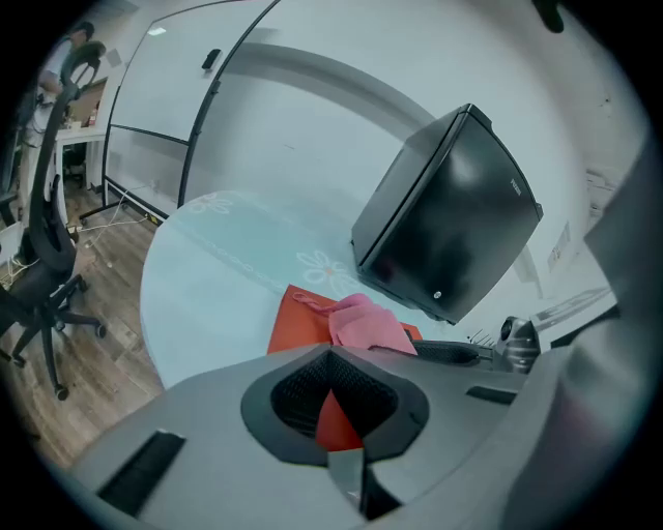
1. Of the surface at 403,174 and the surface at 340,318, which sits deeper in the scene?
the surface at 403,174
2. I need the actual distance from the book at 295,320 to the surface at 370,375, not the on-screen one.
10.9 cm
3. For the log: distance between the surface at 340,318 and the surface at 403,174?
39.9 cm
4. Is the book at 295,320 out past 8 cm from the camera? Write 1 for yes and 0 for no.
1
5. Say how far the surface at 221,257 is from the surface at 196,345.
14.3 cm
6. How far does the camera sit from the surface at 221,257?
21.3 cm
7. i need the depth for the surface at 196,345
11.0 cm
